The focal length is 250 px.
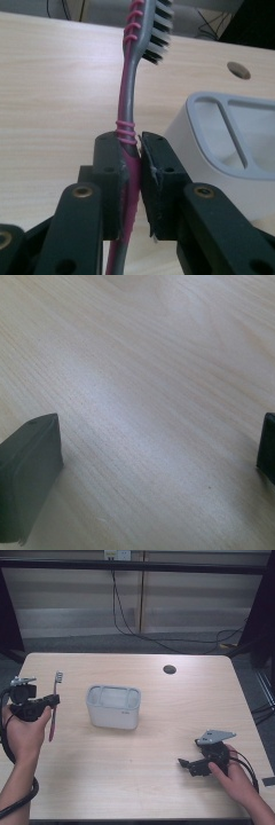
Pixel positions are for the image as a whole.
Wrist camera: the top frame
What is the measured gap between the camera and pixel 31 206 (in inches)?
8.41

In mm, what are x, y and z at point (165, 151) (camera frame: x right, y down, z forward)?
(10, 5, 93)

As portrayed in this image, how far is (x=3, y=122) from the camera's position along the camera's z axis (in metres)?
0.250

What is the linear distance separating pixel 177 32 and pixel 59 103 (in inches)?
73.50

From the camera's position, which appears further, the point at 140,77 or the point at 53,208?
the point at 140,77

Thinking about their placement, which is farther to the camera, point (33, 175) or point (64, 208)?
point (33, 175)

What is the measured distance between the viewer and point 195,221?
66 mm

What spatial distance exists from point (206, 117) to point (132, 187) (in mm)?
139

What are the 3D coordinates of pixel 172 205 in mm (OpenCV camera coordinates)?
(11, 22, 81)

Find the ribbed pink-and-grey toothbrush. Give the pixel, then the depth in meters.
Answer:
(126,123), 0.100 meters

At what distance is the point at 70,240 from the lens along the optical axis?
0.174ft

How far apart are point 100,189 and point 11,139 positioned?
0.684ft

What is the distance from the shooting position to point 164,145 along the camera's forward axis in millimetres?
97

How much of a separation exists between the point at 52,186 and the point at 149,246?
108mm

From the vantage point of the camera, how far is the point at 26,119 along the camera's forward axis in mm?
263

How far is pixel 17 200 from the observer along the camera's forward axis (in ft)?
0.695

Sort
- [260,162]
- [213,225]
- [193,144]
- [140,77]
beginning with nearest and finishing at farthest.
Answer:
[213,225] < [193,144] < [260,162] < [140,77]

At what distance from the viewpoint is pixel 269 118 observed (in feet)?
0.822
